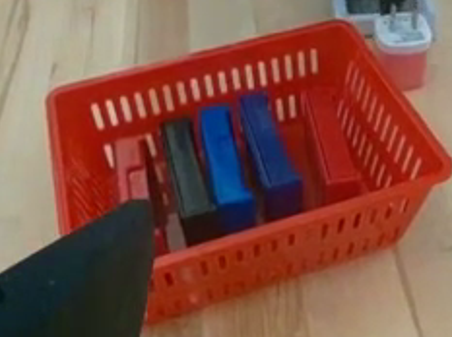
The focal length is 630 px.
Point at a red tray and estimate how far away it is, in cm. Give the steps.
Pixel: (231, 268)
Edges: (57, 218), (426, 123)
Apparent size = √((426 − 57)² + (218 − 123)²) = 381 px
Physical size ≈ 15.3 cm
Depth = focal length × physical size ÷ apparent size = 630 × 15.3 ÷ 381 = 25.3 cm
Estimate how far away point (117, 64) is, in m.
0.40
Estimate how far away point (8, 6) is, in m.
0.45
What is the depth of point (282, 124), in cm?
33.6
